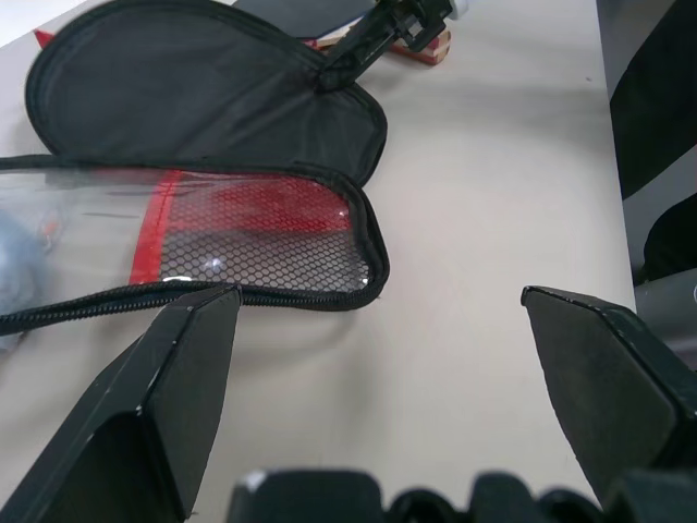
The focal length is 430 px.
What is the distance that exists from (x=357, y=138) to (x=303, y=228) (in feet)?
0.333

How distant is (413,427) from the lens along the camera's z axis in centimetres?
18.2

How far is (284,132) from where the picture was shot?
30.7 cm

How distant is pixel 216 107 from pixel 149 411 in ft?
0.975

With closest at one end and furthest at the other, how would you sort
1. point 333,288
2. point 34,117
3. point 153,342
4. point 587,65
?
1. point 153,342
2. point 333,288
3. point 34,117
4. point 587,65

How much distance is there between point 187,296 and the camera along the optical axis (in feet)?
0.287

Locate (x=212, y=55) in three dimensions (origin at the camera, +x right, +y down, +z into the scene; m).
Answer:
(-0.108, -0.167, 0.341)

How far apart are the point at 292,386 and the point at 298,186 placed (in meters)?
0.118

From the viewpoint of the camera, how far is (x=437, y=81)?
0.365m

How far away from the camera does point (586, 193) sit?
278 millimetres

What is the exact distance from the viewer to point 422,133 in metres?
0.318

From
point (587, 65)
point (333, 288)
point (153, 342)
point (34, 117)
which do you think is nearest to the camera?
point (153, 342)

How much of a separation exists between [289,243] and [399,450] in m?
0.116

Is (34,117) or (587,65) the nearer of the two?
(34,117)

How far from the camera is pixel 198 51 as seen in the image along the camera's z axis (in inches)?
13.36

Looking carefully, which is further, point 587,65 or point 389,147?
point 587,65

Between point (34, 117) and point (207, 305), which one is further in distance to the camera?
point (34, 117)

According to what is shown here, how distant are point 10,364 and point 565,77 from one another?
0.440 m

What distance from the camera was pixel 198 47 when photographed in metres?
0.341

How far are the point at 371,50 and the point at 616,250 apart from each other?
207mm

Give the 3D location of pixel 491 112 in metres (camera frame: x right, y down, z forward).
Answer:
(0.113, -0.119, 0.336)

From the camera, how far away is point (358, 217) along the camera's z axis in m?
0.244

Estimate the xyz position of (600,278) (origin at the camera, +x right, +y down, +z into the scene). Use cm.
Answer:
(13.9, 0.8, 23.5)
